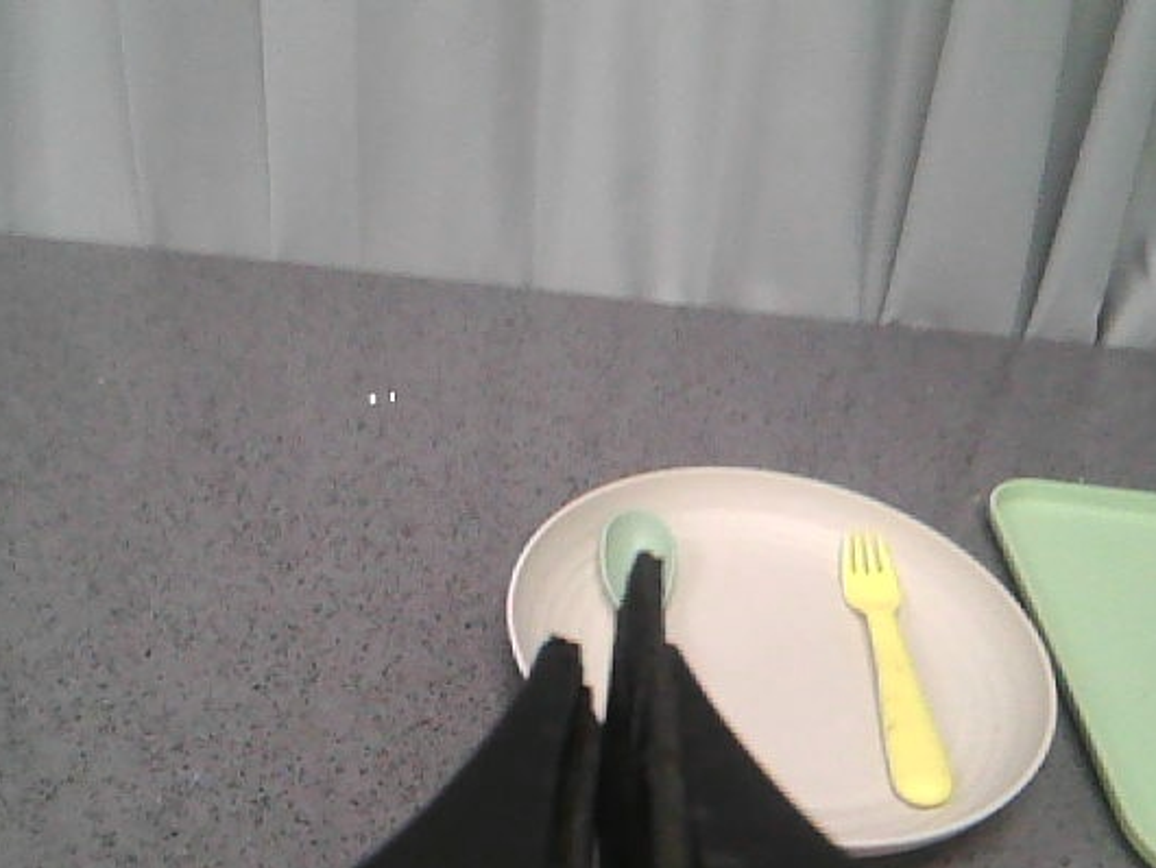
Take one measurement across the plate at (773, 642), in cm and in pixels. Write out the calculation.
Actual span: about 22.4 cm
Opposite edges: (561, 510), (1036, 769)
Apparent span = sqrt((1036 - 561)^2 + (769 - 510)^2) = 541 px
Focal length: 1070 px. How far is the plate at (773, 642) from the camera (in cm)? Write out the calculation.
Depth = focal length * actual span / apparent span = 1070 * 22.4 / 541 = 44.3 cm
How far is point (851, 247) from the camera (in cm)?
76.3
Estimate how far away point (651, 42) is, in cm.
68.4
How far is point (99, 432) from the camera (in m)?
0.56
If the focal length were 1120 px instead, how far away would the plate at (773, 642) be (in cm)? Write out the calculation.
Depth = focal length * actual span / apparent span = 1120 * 22.4 / 541 = 46.4 cm
